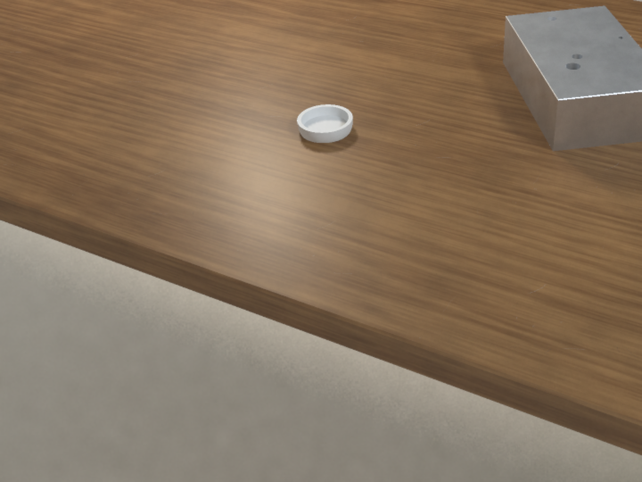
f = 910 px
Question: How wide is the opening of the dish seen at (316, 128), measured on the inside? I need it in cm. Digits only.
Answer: 4.5

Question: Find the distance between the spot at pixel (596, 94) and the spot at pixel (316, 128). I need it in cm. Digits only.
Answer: 25.6

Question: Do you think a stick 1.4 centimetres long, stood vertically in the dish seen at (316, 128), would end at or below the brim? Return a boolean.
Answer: false

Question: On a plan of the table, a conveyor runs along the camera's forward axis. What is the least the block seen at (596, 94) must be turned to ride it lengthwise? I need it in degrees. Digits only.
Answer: 2

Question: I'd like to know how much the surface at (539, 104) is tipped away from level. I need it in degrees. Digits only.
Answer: 90

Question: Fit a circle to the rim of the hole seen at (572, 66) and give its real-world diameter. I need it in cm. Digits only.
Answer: 1.3

